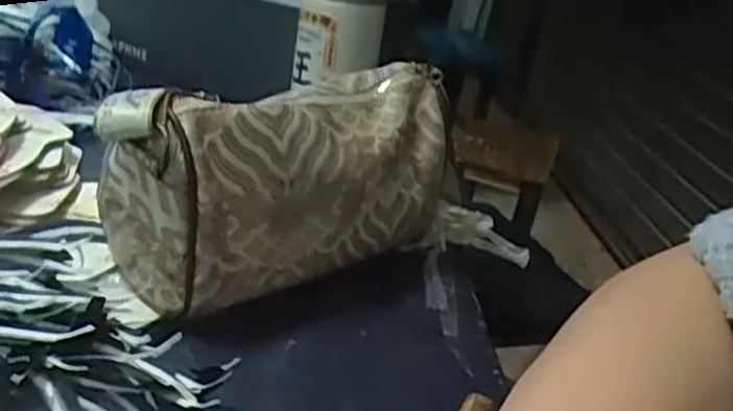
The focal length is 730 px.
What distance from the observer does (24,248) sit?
1.447 ft

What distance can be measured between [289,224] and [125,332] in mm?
115

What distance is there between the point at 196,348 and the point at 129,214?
0.091 metres

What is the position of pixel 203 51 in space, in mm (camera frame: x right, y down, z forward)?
(-189, -178, 842)

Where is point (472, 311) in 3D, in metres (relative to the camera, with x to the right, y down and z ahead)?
(0.079, 0.079, 0.540)

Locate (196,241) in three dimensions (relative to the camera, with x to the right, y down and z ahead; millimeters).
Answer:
(-98, 21, 422)

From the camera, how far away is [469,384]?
0.464 meters

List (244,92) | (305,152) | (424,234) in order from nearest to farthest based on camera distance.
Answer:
(305,152), (424,234), (244,92)

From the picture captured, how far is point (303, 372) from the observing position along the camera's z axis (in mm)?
444

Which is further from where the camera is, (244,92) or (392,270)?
(244,92)

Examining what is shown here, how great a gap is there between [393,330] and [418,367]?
3.5 cm

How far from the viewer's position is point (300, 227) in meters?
0.465

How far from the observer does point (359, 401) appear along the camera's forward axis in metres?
0.429

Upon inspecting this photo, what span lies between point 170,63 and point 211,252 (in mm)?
524

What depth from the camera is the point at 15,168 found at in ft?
1.644

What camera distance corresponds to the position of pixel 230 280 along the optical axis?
0.445 m

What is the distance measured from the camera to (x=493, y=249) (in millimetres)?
603

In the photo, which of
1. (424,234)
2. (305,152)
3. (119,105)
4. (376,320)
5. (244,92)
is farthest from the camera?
(244,92)

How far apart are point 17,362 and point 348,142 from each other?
23.6cm

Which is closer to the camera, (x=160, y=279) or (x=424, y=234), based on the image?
(x=160, y=279)

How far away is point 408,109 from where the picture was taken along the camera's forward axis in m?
0.529

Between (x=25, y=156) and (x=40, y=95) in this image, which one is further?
(x=40, y=95)

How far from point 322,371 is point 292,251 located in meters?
0.078
